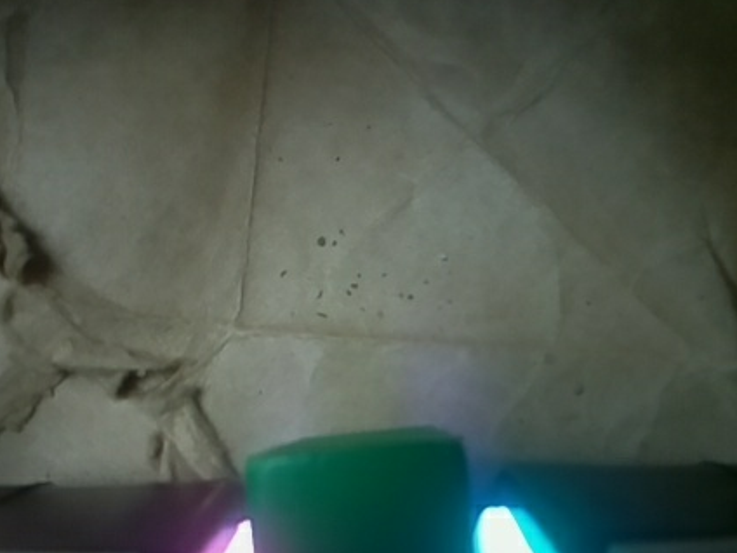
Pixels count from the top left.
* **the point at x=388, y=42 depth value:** 79 millimeters
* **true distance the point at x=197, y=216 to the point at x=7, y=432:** 34 millimeters
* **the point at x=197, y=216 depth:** 72 millimeters
